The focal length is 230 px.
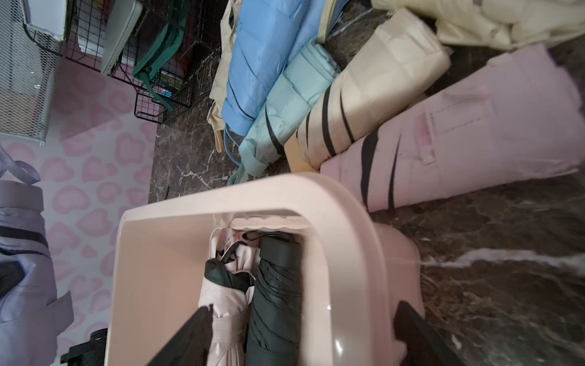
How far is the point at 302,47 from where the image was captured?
246 mm

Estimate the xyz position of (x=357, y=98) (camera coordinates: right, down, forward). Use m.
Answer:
(0.052, -0.062, 0.184)

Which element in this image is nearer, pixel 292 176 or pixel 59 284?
pixel 292 176

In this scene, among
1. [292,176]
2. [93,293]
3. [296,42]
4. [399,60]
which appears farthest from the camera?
[93,293]

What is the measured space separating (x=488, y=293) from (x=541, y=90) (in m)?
0.12

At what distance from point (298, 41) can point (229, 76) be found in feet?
0.31

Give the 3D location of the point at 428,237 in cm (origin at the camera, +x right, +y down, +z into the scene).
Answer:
(10.5, 3.9, 17.6)

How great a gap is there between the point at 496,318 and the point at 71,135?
0.86 metres

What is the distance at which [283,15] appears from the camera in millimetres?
226

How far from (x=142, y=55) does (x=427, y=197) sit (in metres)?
0.48

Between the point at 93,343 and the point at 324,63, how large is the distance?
0.52 m

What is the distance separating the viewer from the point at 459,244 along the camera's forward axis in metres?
0.16

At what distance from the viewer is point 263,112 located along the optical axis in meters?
0.27

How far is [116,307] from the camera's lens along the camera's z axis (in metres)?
0.18

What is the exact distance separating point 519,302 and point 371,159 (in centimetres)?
12.1

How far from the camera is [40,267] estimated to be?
200 mm

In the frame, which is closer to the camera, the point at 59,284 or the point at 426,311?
the point at 426,311

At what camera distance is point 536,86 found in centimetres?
11.4

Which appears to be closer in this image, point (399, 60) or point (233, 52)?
point (399, 60)

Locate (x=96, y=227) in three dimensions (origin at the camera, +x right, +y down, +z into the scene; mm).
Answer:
(-544, 116, 626)

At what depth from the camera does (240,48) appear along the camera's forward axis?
0.851ft

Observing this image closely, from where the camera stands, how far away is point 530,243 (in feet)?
0.46

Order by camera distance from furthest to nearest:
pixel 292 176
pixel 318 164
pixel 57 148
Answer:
pixel 57 148 → pixel 318 164 → pixel 292 176
